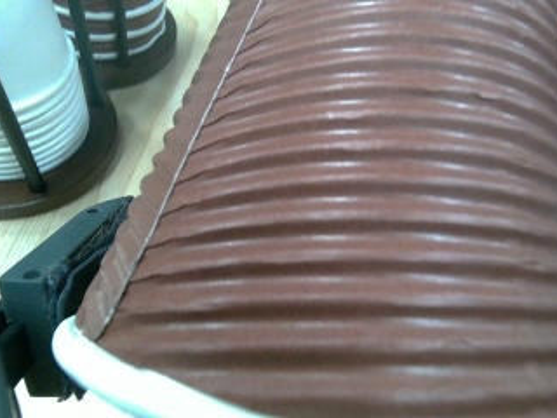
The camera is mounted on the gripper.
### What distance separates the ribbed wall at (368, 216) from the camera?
Somewhere near 4.9 centimetres.

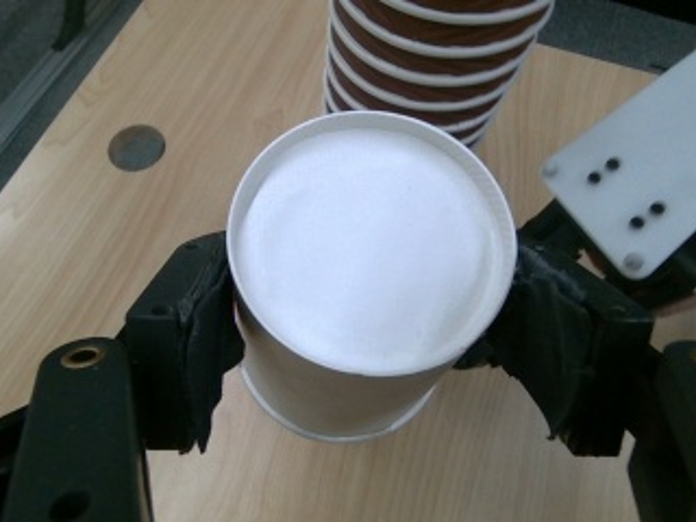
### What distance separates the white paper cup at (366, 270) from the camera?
Somewhere near 8.8 centimetres.

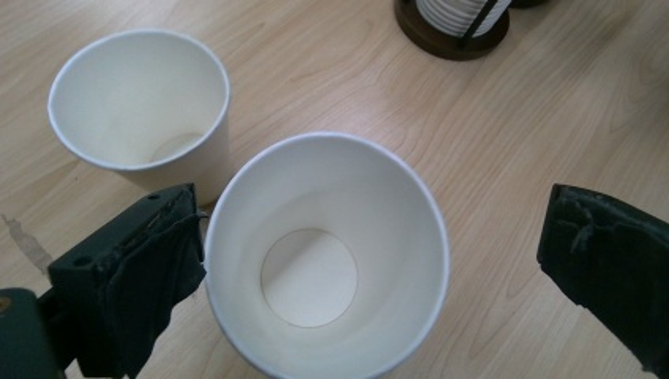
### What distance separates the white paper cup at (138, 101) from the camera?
Somewhere near 19.2 centimetres.

